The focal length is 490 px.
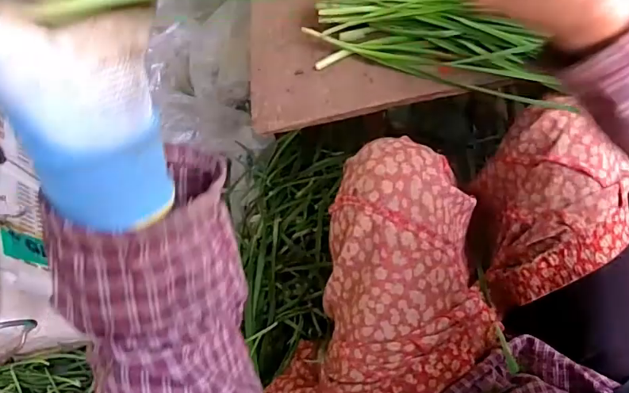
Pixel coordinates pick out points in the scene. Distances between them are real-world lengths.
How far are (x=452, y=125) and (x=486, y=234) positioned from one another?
0.355m

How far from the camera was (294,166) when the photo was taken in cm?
87.5

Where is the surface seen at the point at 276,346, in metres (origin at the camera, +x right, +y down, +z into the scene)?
(-0.062, 0.224, 0.706)

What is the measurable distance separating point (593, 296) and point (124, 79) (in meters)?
0.439

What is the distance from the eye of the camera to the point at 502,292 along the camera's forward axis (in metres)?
0.502

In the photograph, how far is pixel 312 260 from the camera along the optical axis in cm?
73.6

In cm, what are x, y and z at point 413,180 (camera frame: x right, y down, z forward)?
(9.1, -1.4, 43.9)

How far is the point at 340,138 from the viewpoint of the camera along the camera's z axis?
0.882m

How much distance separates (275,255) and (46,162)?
1.941ft

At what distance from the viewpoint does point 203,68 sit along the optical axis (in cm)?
86.7

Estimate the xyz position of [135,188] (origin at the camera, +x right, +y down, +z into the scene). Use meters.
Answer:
(-0.074, -0.002, 0.190)

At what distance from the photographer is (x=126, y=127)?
0.170 metres

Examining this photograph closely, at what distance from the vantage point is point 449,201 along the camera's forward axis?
45.5cm

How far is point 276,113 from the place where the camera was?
0.532 metres

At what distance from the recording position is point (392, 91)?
1.662 ft
